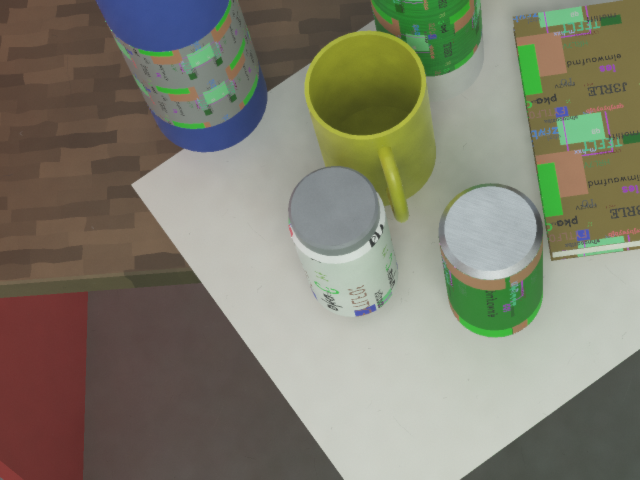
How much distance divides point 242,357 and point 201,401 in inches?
2.83

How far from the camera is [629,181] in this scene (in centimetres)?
113.0

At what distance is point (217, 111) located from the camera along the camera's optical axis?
1146 mm

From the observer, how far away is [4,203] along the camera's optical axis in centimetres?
120.6

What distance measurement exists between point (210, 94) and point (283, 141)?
0.093 m

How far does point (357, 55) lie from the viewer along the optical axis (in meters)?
1.118

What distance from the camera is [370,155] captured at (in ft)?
3.564

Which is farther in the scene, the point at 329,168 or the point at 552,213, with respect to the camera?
the point at 552,213

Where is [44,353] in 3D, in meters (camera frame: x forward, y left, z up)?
(1.784, 0.305, -0.126)

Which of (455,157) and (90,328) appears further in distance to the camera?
(90,328)

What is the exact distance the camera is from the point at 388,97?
3.860 ft

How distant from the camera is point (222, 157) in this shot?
1.197m

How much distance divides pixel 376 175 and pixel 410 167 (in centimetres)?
2.6

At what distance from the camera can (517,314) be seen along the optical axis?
1078 mm

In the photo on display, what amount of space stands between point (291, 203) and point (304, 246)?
29mm

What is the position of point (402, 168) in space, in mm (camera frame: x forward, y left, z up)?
(1118, -57, 50)

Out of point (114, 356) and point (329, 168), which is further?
point (114, 356)
